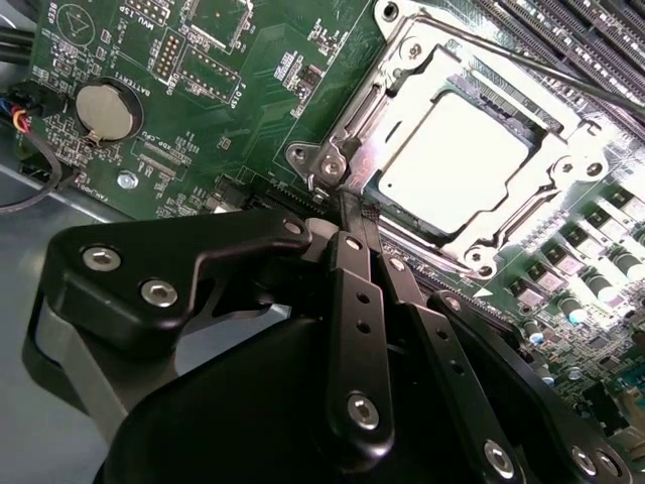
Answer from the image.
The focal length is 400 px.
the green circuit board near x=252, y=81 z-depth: 14 cm.
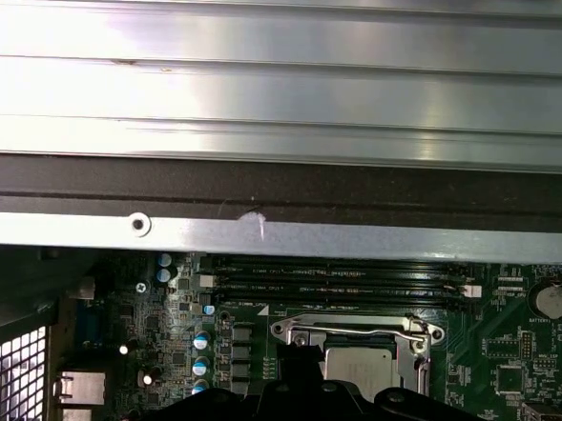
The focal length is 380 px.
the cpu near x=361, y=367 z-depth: 21 cm.
